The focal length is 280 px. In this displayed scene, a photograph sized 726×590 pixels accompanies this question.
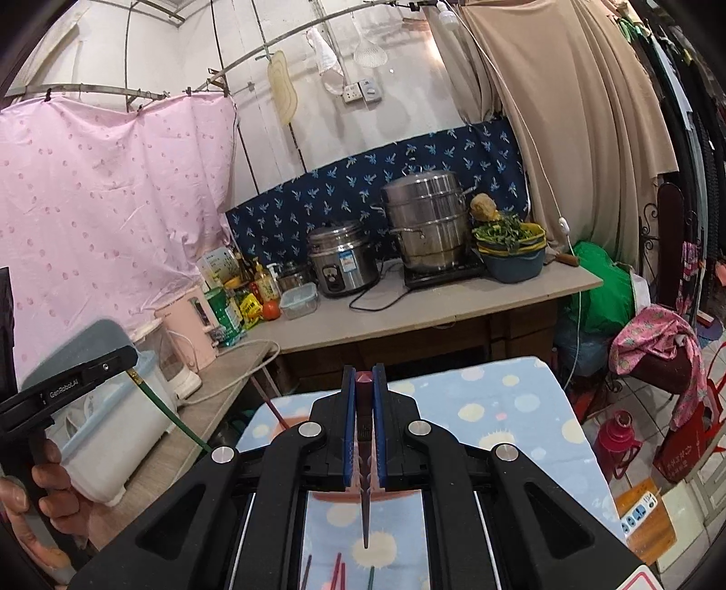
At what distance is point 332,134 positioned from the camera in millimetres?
1167

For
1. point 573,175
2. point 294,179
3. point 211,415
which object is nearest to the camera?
point 211,415

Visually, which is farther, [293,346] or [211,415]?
[293,346]

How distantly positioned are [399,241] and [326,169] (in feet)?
1.73

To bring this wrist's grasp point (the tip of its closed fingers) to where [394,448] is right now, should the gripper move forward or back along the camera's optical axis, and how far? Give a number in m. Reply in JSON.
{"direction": "back", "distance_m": 0.060}

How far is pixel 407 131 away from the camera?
3.697 ft

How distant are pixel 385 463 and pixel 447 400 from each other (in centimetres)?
48.0

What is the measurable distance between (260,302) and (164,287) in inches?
17.79

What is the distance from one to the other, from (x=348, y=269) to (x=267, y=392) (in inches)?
20.85

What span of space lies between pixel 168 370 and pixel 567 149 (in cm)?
166.0

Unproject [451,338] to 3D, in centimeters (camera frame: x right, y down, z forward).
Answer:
(27.8, 10.7, 87.2)

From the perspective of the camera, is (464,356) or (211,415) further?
(464,356)

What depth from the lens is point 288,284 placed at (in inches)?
48.62

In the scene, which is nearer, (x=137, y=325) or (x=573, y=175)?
(x=137, y=325)

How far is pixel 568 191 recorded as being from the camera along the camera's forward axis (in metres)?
0.88

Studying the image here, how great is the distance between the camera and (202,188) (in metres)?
1.04

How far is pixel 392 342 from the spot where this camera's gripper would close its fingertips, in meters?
0.76

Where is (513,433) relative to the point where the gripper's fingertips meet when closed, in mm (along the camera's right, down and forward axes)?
(238, 169, 243)

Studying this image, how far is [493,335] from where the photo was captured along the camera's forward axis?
87.4 cm

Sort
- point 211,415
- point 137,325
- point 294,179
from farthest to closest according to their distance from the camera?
point 294,179 > point 137,325 > point 211,415

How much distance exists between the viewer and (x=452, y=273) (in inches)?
35.31

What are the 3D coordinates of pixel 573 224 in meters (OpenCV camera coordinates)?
(0.912, -0.353, 0.945)

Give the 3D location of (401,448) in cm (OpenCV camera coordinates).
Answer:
(1.0, 3.9, 6.9)

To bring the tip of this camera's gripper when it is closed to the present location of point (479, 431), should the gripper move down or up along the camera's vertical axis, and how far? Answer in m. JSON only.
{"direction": "down", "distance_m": 0.173}

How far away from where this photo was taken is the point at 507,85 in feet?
2.47

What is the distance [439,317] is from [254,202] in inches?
41.05

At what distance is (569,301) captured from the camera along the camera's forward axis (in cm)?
79.8
